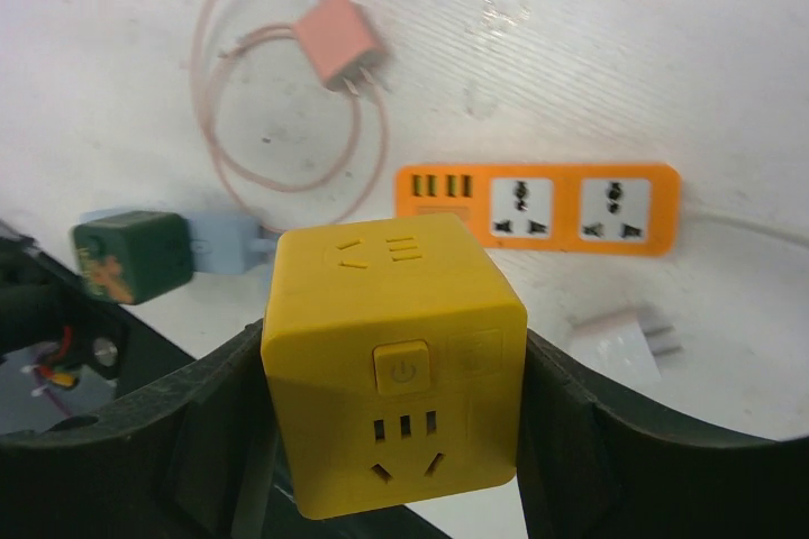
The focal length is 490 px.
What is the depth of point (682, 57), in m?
0.258
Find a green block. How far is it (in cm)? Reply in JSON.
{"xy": [134, 246], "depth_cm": 33.2}
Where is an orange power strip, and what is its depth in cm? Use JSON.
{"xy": [576, 208], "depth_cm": 26.7}
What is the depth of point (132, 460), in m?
0.062
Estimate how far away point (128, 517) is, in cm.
6.2
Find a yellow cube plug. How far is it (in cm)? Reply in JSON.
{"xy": [394, 336], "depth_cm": 10.2}
